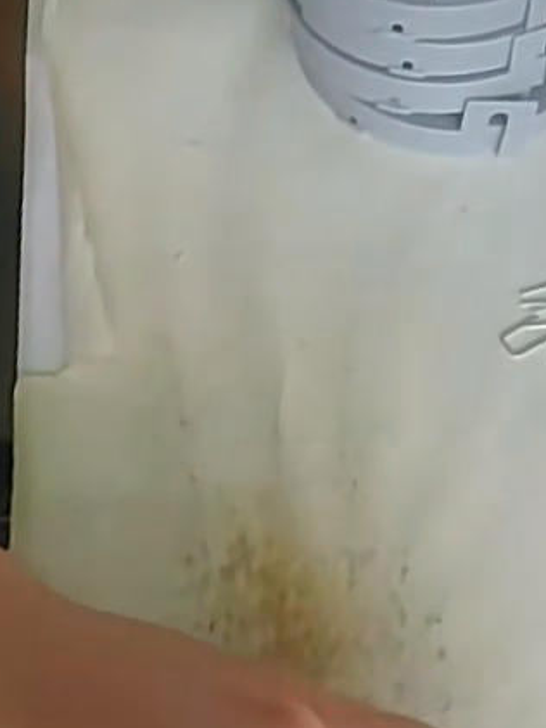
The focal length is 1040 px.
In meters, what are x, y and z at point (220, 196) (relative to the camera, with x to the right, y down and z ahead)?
(-0.017, -0.055, 0.338)

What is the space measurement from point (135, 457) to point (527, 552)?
111mm

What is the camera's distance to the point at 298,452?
0.298 m

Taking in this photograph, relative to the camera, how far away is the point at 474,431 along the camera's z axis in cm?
30.1

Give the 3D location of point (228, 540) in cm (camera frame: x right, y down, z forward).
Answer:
(-1.2, 4.7, 28.6)

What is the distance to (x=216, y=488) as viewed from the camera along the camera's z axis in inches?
11.59

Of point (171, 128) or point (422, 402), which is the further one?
point (171, 128)

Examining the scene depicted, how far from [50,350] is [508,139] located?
0.164 metres

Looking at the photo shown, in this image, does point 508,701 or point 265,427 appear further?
point 265,427

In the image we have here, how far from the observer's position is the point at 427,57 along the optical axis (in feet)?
1.010

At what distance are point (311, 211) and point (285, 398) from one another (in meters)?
0.068

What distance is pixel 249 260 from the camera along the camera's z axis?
32.6 cm

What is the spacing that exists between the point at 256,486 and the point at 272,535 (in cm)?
1.4

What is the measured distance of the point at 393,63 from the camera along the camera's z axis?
12.32 inches

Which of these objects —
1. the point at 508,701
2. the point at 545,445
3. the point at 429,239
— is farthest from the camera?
the point at 429,239

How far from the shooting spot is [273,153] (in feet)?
1.129

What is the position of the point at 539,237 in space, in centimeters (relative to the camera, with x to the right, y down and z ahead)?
(8.6, -4.0, 32.8)

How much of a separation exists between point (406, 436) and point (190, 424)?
0.062 meters

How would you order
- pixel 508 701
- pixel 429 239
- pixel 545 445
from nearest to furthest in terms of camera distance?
pixel 508 701 → pixel 545 445 → pixel 429 239

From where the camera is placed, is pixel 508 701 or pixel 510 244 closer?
pixel 508 701

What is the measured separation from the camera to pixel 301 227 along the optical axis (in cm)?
33.3

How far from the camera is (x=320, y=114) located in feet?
1.148

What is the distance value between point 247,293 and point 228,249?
18 millimetres
